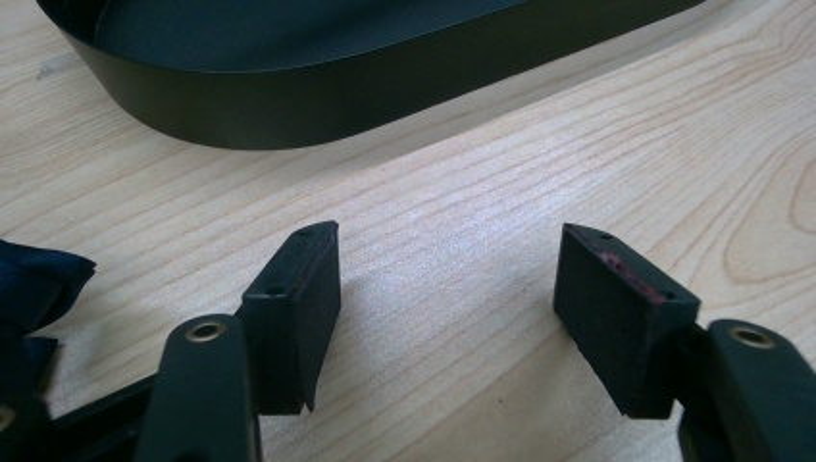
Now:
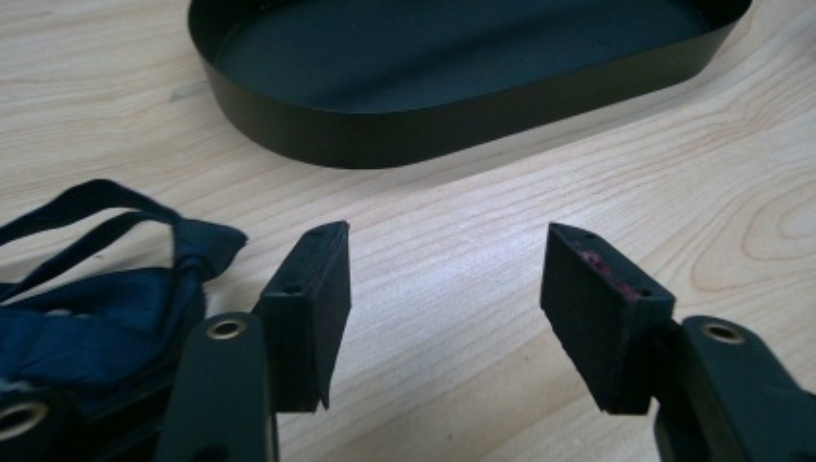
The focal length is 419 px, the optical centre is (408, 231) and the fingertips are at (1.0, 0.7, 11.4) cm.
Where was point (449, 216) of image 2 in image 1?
[395, 204]
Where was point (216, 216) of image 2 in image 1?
[85, 227]
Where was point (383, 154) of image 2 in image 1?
[310, 127]
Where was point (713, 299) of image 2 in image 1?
[755, 293]
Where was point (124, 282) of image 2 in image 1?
out of view
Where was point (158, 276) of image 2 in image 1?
out of view
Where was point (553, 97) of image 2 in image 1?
[528, 33]
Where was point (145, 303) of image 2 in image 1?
out of view
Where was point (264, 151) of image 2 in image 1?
[156, 134]
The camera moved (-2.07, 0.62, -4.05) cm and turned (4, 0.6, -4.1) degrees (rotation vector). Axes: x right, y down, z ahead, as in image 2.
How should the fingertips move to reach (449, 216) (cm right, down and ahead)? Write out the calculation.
Same point in image 1: (395, 204)
Lens distortion: small
Corrected for the turn = (395, 204) rotated by (-4, -0.6, 4.1) degrees = (392, 232)
Shift in x = 392 - 449 = -57 px
Pixels from centre = 392 - 408 = -16 px
Depth = (focal length · move right - pixels from centre · move ahead) / shift = (419 · (-2.07) - (-16) · (-4.05)) / (-57) = (-867.33 - 64.8) / (-57) = -932.13 / (-57) = 16.4 cm
Right of the camera = (x - centre x) · depth / focal length = (449 - 408) · 16.4 / 419 = 1.6 cm
Down from the camera = (y - centre y) · depth / focal length = (216 - 231) · 16.4 / 419 = -0.6 cm
From the fingertips = (right, down, depth) - fingertips = (1.6, -0.6, 16.4) - (1.0, 0.7, 11.4) = (0.6, -1.3, 5.0) cm
If I closed now, would that point be between the fingertips? no
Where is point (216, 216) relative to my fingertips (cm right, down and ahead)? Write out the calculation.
Same point in image 1: (85, 227)
Lens distortion: small
Corrected for the turn = (85, 227) rotated by (-4, -0.6, 4.1) degrees = (78, 233)
Shift in x = 78 - 216 = -138 px
Pixels from centre = 78 - 408 = -330 px
Depth = (focal length · move right - pixels from centre · move ahead) / shift = (419 · (-2.07) - (-330) · (-4.05)) / (-138) = (-867.33 - 1336.5) / (-138) = -2203.83 / (-138) = 16.0 cm
Right of the camera = (x - centre x) · depth / focal length = (216 - 408) · 16.0 / 419 = -7.3 cm
Down from the camera = (y - centre y) · depth / focal length = (216 - 231) · 16.0 / 419 = -0.6 cm
From the fingertips = (right, down, depth) - fingertips = (-7.3, -0.6, 16.0) - (1.0, 0.7, 11.4) = (-8.3, -1.3, 4.6) cm
If I closed now, would that point be between the fingertips? no
